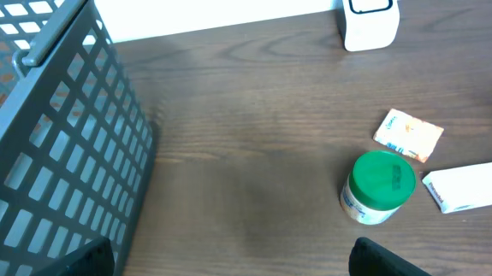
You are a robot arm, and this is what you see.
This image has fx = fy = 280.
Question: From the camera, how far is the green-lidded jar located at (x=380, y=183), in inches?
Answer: 12.1 in

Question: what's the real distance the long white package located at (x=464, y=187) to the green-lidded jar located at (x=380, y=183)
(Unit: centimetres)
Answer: 13.4 cm

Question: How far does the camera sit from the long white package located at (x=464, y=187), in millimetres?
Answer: 346 mm

